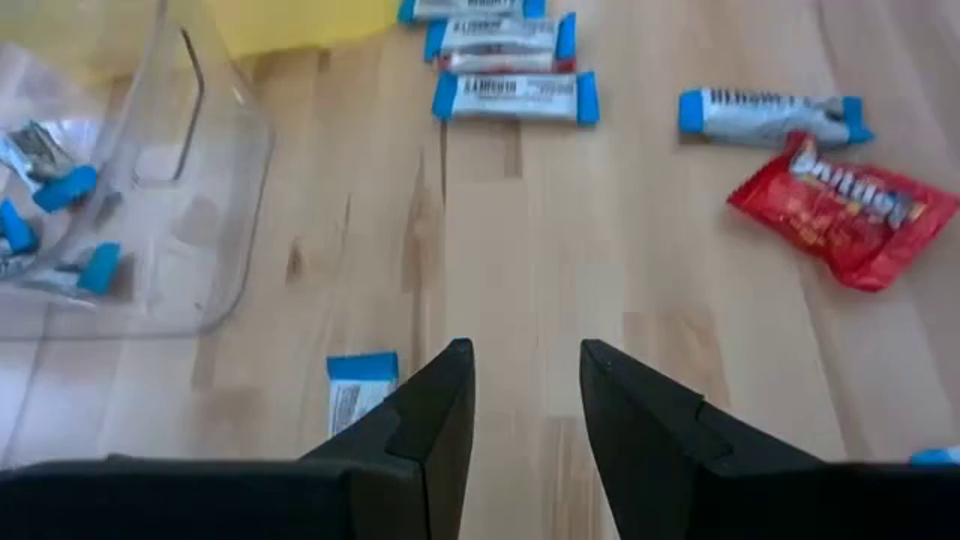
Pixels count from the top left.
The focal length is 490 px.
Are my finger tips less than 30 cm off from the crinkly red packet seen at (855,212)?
Yes

